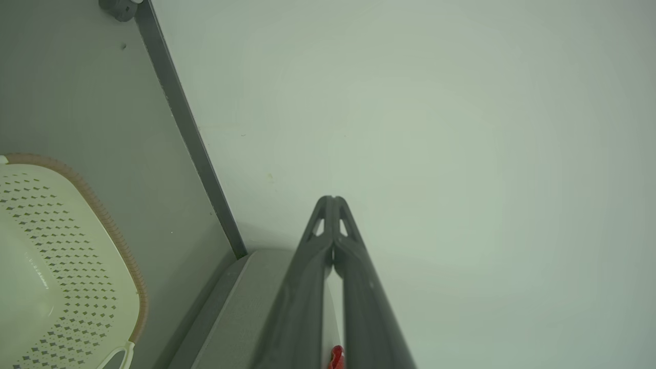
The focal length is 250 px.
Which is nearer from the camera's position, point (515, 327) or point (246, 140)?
point (246, 140)

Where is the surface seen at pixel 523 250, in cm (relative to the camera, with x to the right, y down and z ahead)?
(59.6, 16.9, 73.9)

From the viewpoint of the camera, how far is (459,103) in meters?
0.553

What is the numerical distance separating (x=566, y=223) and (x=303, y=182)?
2.461 ft

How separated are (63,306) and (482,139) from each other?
34.66 inches

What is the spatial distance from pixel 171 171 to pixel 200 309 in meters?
0.402

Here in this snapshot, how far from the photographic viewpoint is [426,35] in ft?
1.622

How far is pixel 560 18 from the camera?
17.60 inches

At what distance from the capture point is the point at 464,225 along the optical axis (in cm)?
72.0

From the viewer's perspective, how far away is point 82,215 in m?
0.322

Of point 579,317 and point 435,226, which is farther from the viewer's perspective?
point 579,317

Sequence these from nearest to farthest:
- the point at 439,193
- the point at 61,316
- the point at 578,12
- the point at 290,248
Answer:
the point at 61,316
the point at 578,12
the point at 439,193
the point at 290,248

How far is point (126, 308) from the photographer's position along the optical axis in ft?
1.228

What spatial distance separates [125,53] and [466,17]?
70.2 centimetres

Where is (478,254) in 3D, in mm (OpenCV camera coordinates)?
(471, 184, 767)

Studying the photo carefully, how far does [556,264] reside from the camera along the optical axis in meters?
0.748

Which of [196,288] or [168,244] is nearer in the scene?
[168,244]

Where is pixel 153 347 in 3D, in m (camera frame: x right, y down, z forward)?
(-0.399, 0.346, 0.541)

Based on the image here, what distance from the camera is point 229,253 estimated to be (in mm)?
862

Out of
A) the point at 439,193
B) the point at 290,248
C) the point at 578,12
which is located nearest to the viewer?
the point at 578,12

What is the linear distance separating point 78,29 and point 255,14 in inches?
12.61

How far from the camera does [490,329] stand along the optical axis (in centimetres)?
95.7

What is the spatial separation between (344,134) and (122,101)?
0.484m
